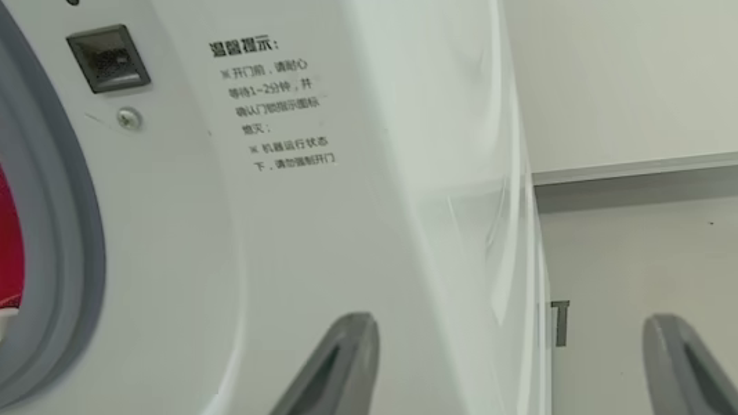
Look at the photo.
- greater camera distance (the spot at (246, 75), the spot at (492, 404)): The spot at (492, 404).
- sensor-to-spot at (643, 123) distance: 33.5 inches.
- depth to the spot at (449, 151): 13.0 inches.
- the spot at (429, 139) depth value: 11.2 inches.
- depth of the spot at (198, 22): 9.1 inches.
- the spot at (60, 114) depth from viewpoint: 11.1 inches.
